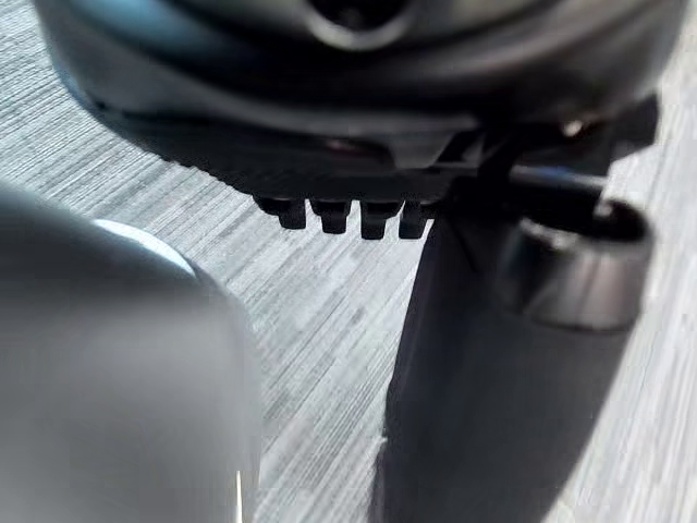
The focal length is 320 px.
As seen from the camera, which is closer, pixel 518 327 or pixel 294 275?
pixel 518 327

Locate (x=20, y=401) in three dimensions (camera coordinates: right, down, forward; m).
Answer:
(-0.135, 0.049, 0.126)

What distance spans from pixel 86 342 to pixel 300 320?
401mm

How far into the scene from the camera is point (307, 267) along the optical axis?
1.918 feet

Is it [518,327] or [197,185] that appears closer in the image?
[518,327]

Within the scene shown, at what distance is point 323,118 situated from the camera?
0.136ft

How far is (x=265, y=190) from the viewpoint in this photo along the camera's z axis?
0.194 feet

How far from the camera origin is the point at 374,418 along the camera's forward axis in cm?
60.4

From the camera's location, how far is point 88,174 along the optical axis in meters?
0.46

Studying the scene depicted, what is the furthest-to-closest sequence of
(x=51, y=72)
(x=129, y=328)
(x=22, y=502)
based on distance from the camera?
(x=51, y=72) > (x=129, y=328) > (x=22, y=502)

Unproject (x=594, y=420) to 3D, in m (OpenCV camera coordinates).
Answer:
(0.039, 0.024, 0.054)

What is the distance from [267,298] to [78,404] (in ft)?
1.31

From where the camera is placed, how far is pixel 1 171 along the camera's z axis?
41.7 cm

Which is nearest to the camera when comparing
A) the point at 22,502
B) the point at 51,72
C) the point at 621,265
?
the point at 621,265

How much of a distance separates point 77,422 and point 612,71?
0.21m

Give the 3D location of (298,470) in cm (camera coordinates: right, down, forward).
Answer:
(-10.3, 31.2, 52.8)

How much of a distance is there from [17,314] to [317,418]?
18.62 inches

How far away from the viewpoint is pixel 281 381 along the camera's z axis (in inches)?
21.13

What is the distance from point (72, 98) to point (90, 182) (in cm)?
12.5

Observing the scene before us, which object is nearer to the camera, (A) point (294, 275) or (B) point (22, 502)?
(B) point (22, 502)

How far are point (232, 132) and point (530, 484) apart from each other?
0.07 meters

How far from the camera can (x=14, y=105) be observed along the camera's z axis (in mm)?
428

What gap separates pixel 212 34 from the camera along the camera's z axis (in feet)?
0.11
